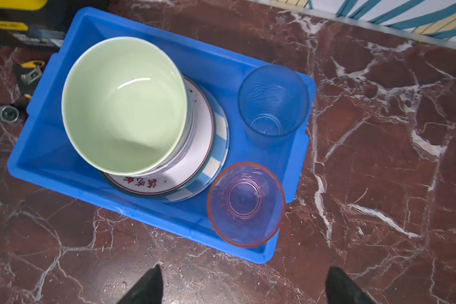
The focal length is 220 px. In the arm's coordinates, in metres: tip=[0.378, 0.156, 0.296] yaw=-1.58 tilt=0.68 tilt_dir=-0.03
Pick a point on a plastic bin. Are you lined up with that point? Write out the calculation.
Plastic bin: at (45, 145)
Going straight down, the gripper lands at: (237, 222)
Gap right in the picture ≈ -0.280 m
Gap up in the picture ≈ 0.107 m
Picture right, in the arm's axes = (cos(yaw), sin(yaw)) = (cos(-1.58), sin(-1.58)) = (-0.009, -1.000)
Picture up, in the arm's axes = (-sin(yaw), cos(yaw)) = (1.000, -0.009)
Move = gap right × picture right + gap up × picture up = -0.280 × (-0.009, -1.000) + 0.107 × (1.000, -0.009) = (0.110, 0.279) m
Target = tip + move = (0.378, 0.156) + (0.110, 0.279) = (0.488, 0.435) m
Distance to move = √(0.110² + 0.279²) = 0.300 m
Lined up (within 0.02 m)? 0.300 ≥ 0.02, so no
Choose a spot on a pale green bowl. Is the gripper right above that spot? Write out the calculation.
Pale green bowl: at (124, 104)
Going straight down, the gripper lands at: (237, 222)
Gap right in the picture ≈ -0.164 m
Gap up in the picture ≈ 0.160 m
Picture right, in the arm's axes = (cos(yaw), sin(yaw)) = (cos(-1.58), sin(-1.58)) = (-0.009, -1.000)
Picture up, in the arm's axes = (-sin(yaw), cos(yaw)) = (1.000, -0.009)
Move = gap right × picture right + gap up × picture up = -0.164 × (-0.009, -1.000) + 0.160 × (1.000, -0.009) = (0.161, 0.163) m
Target = tip + move = (0.378, 0.156) + (0.161, 0.163) = (0.539, 0.319) m
Distance to move = √(0.161² + 0.163²) = 0.229 m
Lined up (within 0.02 m)? 0.229 ≥ 0.02, so no
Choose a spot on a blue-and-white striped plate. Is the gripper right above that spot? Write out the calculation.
Blue-and-white striped plate: at (221, 131)
Going straight down, the gripper lands at: (237, 222)
Gap right in the picture ≈ -0.027 m
Gap up in the picture ≈ 0.142 m
Picture right, in the arm's axes = (cos(yaw), sin(yaw)) = (cos(-1.58), sin(-1.58)) = (-0.009, -1.000)
Picture up, in the arm's axes = (-sin(yaw), cos(yaw)) = (1.000, -0.009)
Move = gap right × picture right + gap up × picture up = -0.027 × (-0.009, -1.000) + 0.142 × (1.000, -0.009) = (0.142, 0.026) m
Target = tip + move = (0.378, 0.156) + (0.142, 0.026) = (0.520, 0.182) m
Distance to move = √(0.142² + 0.026²) = 0.144 m
Lined up (within 0.02 m)? 0.144 ≥ 0.02, so no
